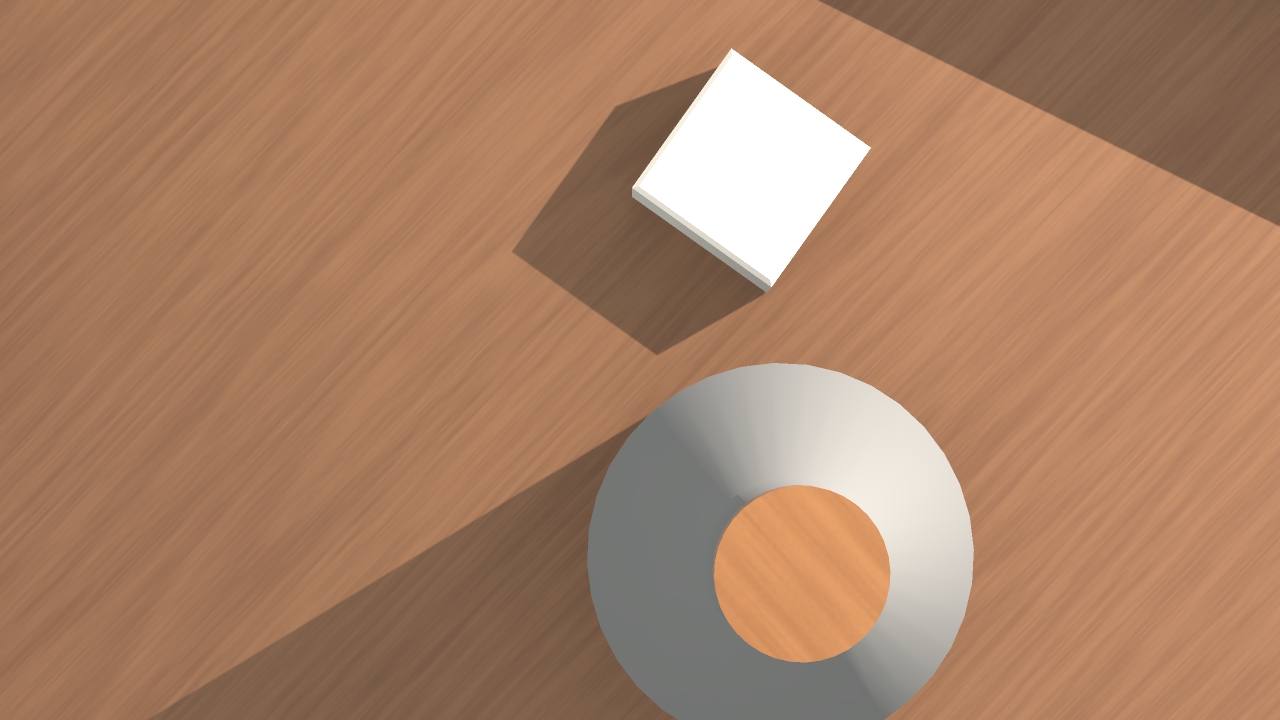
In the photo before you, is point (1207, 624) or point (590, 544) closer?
point (590, 544)

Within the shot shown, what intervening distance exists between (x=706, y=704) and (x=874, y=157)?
0.237 meters

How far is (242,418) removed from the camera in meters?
1.040

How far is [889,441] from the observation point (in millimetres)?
836

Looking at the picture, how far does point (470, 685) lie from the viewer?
3.407 ft

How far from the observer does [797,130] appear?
1001mm

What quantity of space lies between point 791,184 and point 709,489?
0.660ft

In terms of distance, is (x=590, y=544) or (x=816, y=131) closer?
(x=590, y=544)

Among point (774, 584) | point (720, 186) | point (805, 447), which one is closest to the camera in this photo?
point (774, 584)

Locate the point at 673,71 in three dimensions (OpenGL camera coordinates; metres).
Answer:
(0.008, 0.069, -1.041)

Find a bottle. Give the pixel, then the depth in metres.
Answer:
(780, 550), 0.738 metres

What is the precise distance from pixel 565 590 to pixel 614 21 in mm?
137

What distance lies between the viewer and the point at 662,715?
1.038 meters

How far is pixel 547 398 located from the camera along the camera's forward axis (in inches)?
40.94

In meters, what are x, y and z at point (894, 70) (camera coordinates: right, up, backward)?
(0.061, 0.069, -1.041)

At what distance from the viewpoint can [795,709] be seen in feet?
2.728

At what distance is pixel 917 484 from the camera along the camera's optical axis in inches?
32.82
